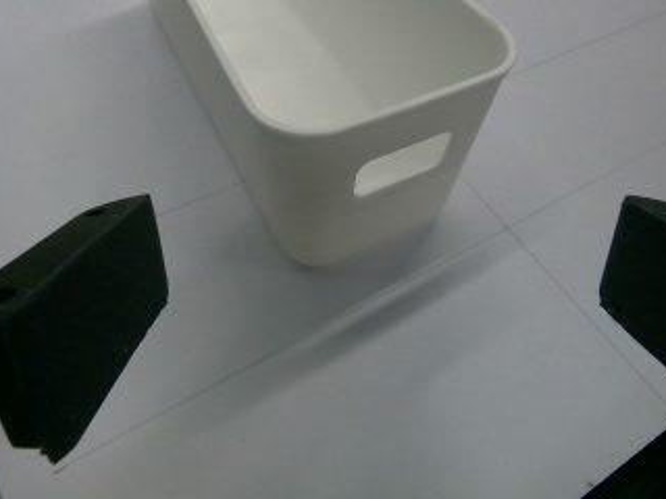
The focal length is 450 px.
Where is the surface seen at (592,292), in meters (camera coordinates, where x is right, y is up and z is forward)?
(0.124, -0.020, 0.209)

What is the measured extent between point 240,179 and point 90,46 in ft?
0.509

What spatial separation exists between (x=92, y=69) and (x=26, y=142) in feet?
0.215

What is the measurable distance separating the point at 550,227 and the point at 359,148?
0.136 meters

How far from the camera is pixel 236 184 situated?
0.241m

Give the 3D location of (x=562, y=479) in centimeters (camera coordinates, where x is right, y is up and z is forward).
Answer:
(8.8, -8.8, 16.7)

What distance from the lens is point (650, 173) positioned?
0.811 ft

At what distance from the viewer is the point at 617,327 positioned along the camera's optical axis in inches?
7.86

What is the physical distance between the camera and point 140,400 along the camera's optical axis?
182 mm

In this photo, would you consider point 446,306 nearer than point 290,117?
Yes

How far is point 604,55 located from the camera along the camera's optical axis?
30.2 cm

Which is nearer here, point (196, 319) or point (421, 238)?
point (196, 319)

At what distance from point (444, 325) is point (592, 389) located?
0.067m

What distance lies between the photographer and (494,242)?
0.223 m

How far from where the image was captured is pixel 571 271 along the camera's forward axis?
215 mm

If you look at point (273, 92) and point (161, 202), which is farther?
point (273, 92)

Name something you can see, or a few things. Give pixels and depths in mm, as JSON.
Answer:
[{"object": "long white bin", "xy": [340, 102], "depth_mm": 271}]

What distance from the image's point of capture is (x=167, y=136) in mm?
259
